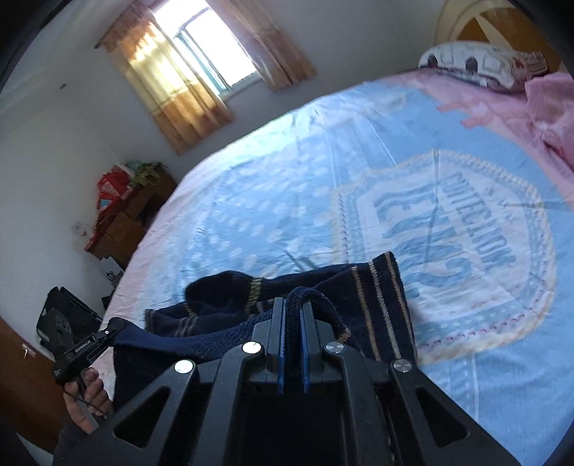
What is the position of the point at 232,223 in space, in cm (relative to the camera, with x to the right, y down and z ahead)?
(-12.8, -5.6, 49.3)

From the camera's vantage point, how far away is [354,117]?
55.2 centimetres

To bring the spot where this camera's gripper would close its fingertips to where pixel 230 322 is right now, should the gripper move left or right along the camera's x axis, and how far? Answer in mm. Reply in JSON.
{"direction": "left", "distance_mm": 77}

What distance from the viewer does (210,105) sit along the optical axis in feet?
5.352

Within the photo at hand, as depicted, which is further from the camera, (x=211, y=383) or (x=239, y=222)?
(x=239, y=222)

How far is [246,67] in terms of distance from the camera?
4.804 ft

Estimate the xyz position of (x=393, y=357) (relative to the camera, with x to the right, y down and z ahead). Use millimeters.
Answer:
(91, 94, 158)

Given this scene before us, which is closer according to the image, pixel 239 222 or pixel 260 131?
pixel 239 222

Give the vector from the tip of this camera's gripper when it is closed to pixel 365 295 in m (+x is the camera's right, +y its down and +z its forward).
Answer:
(0.075, 0.011, 0.075)

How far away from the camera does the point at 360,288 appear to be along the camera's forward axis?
0.210 metres

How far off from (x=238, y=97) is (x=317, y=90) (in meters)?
0.701

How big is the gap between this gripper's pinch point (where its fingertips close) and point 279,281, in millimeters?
146

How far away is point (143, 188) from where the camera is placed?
1.841 m

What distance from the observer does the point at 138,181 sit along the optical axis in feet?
6.025

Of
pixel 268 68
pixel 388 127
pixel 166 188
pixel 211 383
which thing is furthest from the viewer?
pixel 166 188

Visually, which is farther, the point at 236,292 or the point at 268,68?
the point at 268,68

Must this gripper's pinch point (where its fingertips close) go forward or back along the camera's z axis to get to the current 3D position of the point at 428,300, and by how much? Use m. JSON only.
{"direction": "forward", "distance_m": 0.057}

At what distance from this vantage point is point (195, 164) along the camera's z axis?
210.7 centimetres

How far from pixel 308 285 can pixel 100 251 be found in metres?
2.215

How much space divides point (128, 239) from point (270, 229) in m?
1.827

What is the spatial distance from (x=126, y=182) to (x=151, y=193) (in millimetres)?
426

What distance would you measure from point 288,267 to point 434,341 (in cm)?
21.4

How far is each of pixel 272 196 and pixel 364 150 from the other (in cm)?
22.4

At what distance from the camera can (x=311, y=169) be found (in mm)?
466

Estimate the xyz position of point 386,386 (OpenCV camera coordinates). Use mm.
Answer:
(34, 48, 60)

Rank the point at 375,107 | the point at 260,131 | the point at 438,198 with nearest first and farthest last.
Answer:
1. the point at 438,198
2. the point at 375,107
3. the point at 260,131

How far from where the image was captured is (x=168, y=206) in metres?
0.990
